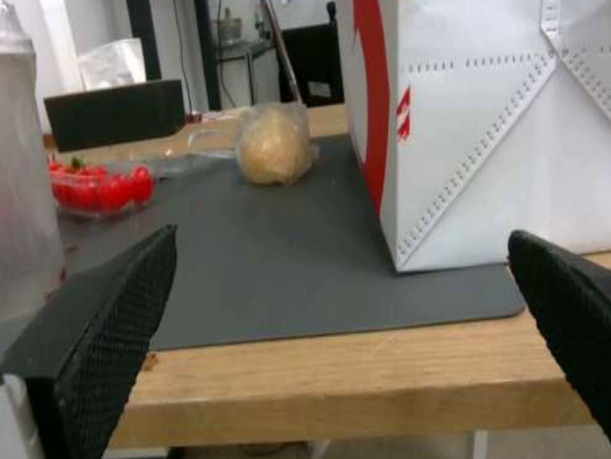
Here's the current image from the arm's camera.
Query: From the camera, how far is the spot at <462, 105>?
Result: ~8.6 inches
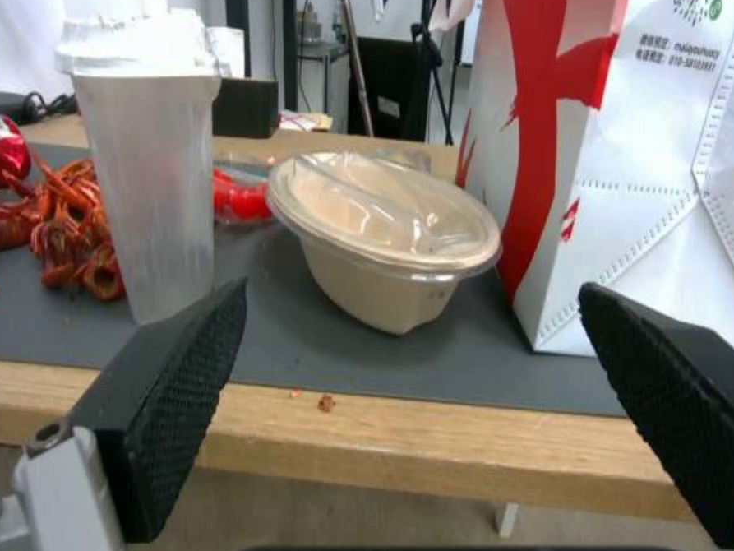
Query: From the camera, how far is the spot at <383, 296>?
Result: ~10.3 inches
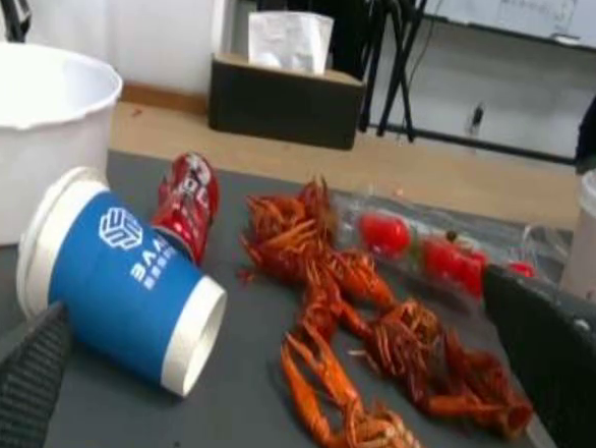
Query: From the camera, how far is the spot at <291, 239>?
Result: ~18.0 inches
